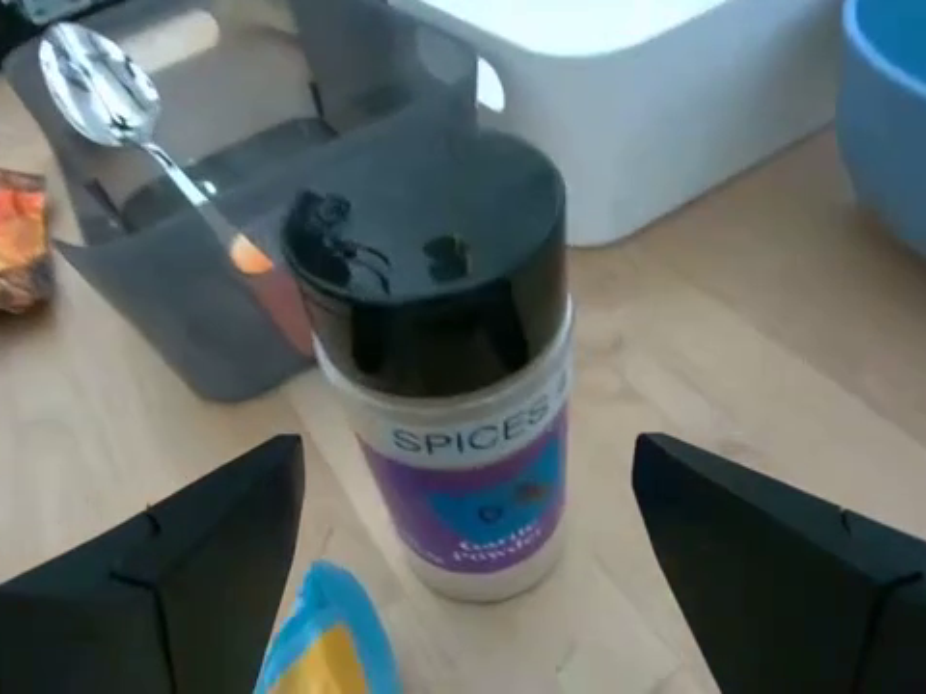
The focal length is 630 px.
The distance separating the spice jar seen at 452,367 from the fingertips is 19 millimeters.
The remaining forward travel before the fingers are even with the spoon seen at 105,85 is 208 millimeters.
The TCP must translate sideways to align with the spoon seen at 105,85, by 147 millimeters to the left.
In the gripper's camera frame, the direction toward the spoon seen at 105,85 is up.
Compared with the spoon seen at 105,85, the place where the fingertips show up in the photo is lower.
